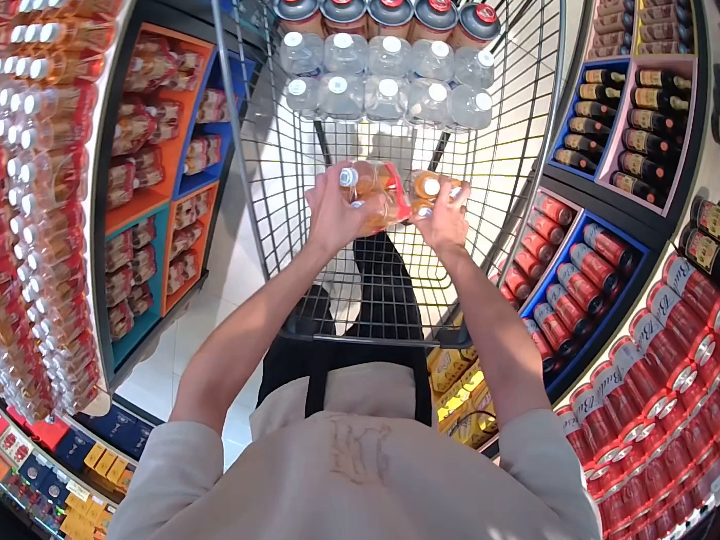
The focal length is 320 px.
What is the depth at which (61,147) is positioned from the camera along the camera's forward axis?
30.6 centimetres

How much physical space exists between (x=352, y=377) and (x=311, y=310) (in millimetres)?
488

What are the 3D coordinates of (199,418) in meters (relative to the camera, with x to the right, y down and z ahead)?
(-0.178, 0.175, 0.301)

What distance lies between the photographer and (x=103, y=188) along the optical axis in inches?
17.15

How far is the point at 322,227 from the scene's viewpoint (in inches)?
17.14

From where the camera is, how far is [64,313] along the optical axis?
45.6 centimetres

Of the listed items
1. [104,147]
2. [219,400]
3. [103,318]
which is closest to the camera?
[219,400]

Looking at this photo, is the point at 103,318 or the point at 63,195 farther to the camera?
the point at 103,318

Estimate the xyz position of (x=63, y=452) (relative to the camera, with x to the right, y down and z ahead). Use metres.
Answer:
(-2.109, 1.436, 1.240)

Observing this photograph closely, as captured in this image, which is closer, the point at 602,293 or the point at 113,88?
the point at 113,88

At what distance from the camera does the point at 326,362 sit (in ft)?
1.875

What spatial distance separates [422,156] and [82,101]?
47.20 inches

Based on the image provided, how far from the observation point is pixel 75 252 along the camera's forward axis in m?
0.443

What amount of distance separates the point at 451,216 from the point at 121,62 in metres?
0.654

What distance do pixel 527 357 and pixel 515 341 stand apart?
26 millimetres

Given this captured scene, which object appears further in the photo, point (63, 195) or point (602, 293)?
point (602, 293)

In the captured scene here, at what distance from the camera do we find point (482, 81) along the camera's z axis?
54.5 centimetres

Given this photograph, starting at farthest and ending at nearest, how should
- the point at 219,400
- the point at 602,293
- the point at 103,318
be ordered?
the point at 602,293 > the point at 103,318 > the point at 219,400

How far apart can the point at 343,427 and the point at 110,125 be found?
600mm

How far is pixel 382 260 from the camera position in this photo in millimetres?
1221

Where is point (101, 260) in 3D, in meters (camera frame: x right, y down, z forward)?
(-0.556, -0.018, 0.516)

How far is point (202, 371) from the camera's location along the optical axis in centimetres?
31.7

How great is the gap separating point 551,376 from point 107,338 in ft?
4.197
